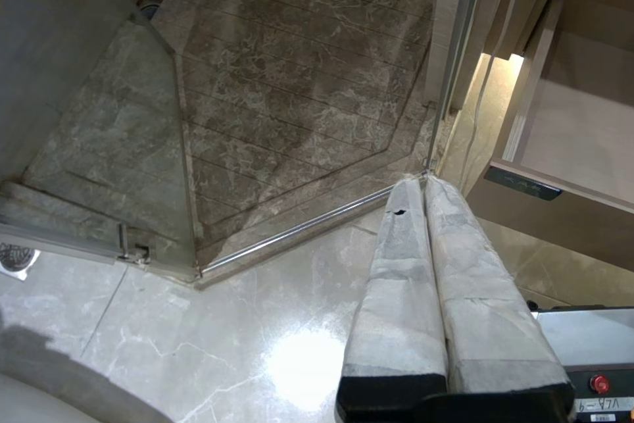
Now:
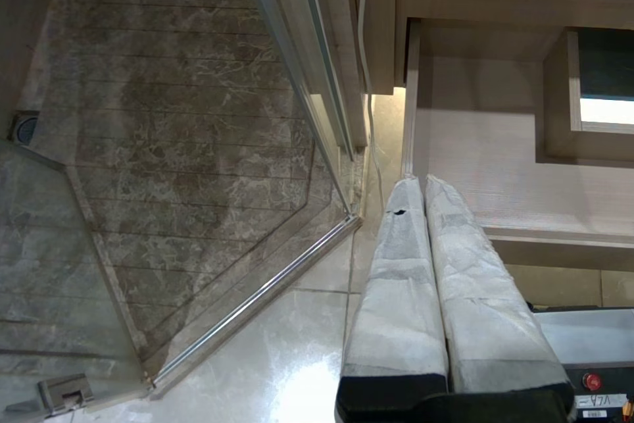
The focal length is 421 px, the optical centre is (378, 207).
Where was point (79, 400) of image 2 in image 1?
[145, 255]
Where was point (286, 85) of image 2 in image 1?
[396, 33]
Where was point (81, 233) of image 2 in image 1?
[171, 118]
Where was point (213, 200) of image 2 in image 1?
[299, 121]
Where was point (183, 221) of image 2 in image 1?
[266, 133]
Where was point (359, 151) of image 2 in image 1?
[451, 113]
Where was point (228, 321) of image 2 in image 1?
[284, 237]
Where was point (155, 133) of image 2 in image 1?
[262, 45]
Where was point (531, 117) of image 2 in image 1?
out of view
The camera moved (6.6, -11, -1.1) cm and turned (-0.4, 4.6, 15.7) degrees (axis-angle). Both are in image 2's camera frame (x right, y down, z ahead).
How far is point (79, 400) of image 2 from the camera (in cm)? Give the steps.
Match in image 1: (145, 255)
Lens distortion: small
Corrected for the turn = (145, 255) rotated by (0.4, -4.6, -15.7) degrees = (122, 323)
Disparity in y = 323 − 400 = -77 px
Pixels from centre = 323 − 207 = 116 px
Depth = (focal length × move down − pixels from centre × move ahead) / disparity = (421 × (-11) − 116 × (-1.1)) / (-77) = (-4631 − (-127.6)) / (-77) = -4503.4 / (-77) = 58.5 cm
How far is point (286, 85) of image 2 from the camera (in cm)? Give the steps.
Match in image 1: (396, 33)
Lens distortion: small
Corrected for the turn = (396, 33) rotated by (0.4, -4.6, -15.7) degrees = (314, 35)
Disparity in y = 35 − 85 = -50 px
Pixels from centre = 35 − 207 = -172 px
Depth = (focal length × move down − pixels from centre × move ahead) / disparity = (421 × (-11) − (-172) × (-1.1)) / (-50) = (-4631 − 189.2) / (-50) = -4820.2 / (-50) = 96.4 cm
